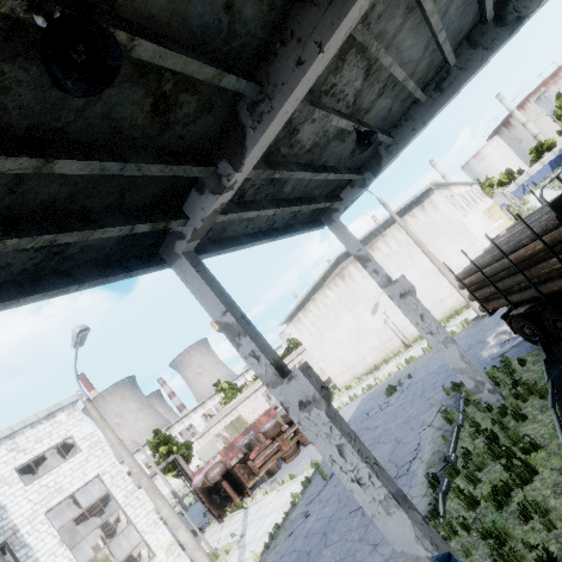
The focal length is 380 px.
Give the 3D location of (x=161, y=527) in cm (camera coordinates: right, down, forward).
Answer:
(-637, 1334, 1999)

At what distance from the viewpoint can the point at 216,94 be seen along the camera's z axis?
16.6 feet

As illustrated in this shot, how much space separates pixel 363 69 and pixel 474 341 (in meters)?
15.2

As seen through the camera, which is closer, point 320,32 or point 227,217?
point 320,32

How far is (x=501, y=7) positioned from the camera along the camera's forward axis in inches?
365

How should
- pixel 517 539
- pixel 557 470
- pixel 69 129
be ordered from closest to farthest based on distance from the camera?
pixel 69 129
pixel 517 539
pixel 557 470

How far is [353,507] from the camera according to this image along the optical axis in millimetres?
12012

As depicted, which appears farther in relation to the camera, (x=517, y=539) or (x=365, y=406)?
(x=365, y=406)

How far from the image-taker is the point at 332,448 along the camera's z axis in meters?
5.87

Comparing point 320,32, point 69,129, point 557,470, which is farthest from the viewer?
point 557,470

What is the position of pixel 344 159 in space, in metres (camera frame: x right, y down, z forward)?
(1.70, -3.17, 10.23)

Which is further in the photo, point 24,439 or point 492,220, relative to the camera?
point 492,220

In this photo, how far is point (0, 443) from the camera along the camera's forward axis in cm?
1838

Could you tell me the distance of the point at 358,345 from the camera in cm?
3119

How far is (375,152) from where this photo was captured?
11385 mm

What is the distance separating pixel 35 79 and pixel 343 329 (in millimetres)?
29716

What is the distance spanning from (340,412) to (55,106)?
1019 inches

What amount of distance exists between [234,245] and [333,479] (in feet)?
40.0

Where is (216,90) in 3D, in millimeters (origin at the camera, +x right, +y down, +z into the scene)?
(-798, -2388, 5007)

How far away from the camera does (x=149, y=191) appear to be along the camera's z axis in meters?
5.53

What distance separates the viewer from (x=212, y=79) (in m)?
4.41

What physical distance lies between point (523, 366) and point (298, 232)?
339 inches

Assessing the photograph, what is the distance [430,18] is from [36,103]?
6.78 m
